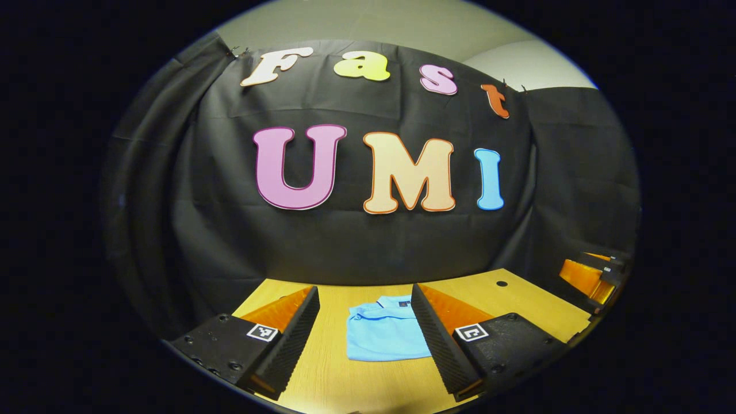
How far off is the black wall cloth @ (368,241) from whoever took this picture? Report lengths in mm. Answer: The depth is 594 mm.
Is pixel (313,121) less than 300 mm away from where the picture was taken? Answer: No.
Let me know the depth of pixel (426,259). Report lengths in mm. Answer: Pixel (426,259) sits about 629 mm away.
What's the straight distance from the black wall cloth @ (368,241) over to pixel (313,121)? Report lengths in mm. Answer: About 497 mm, straight-line.
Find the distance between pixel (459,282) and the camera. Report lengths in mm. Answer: Approximately 613 mm.
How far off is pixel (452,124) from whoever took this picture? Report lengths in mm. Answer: That's 588 mm.
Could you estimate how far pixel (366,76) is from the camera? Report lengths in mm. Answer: The camera is 554 mm from pixel (366,76).
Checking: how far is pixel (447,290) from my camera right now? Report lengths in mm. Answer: Pixel (447,290) sits about 566 mm away.
